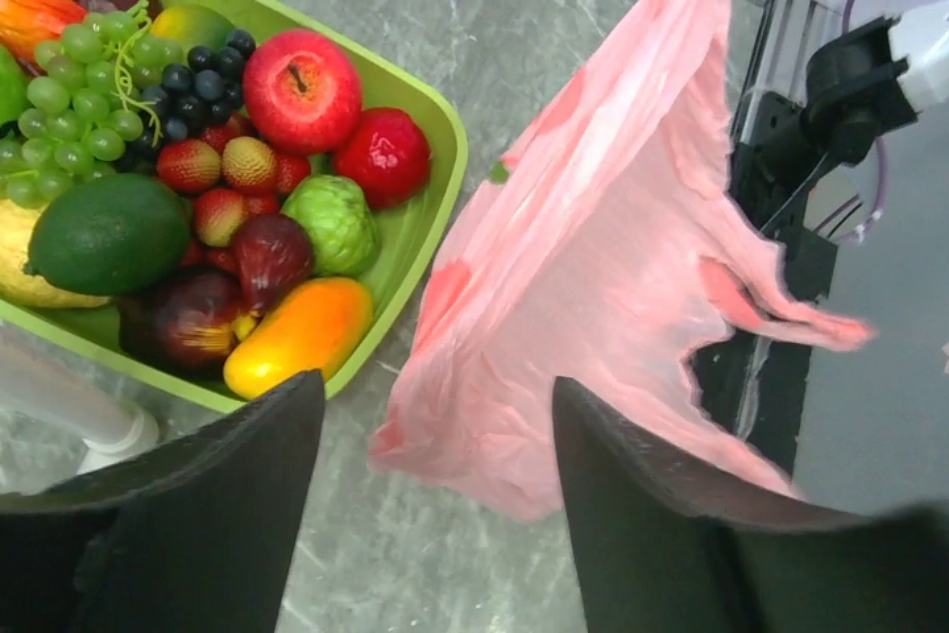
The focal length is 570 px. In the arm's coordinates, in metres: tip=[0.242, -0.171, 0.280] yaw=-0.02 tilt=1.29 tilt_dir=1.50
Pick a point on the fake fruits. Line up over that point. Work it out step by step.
Fake fruits: pixel (166, 172)
Going straight down, the gripper lands at: (380, 492)
Offset right in the picture ≈ -0.156 m
Offset up in the picture ≈ 0.186 m
Picture right, in the arm's axes = (cos(yaw), sin(yaw)) = (cos(-0.02), sin(-0.02)) = (1.000, -0.020)
Picture up, in the arm's axes = (-sin(yaw), cos(yaw)) = (0.020, 1.000)
Move = offset right · picture right + offset up · picture up = -0.156 · (1.000, -0.020) + 0.186 · (0.020, 1.000) = (-0.152, 0.189) m
New position = tip + move = (0.242, -0.171) + (-0.152, 0.189) = (0.090, 0.018) m
Distance to move = √((-0.152)² + 0.189²) = 0.243 m
Lined up before moving (within 0.02 m)? 0.243 ≥ 0.02, so no
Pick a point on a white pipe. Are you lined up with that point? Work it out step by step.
White pipe: pixel (21, 381)
Going straight down, the gripper lands at: (380, 492)
Offset right in the picture ≈ -0.148 m
Offset up in the picture ≈ 0.018 m
Picture right, in the arm's axes = (cos(yaw), sin(yaw)) = (cos(-0.02), sin(-0.02)) = (1.000, -0.020)
Picture up, in the arm's axes = (-sin(yaw), cos(yaw)) = (0.020, 1.000)
Move = offset right · picture right + offset up · picture up = -0.148 · (1.000, -0.020) + 0.018 · (0.020, 1.000) = (-0.148, 0.021) m
New position = tip + move = (0.242, -0.171) + (-0.148, 0.021) = (0.094, -0.150) m
Distance to move = √((-0.148)² + 0.021²) = 0.149 m
Lined up (within 0.02 m)? 0.149 ≥ 0.02, so no
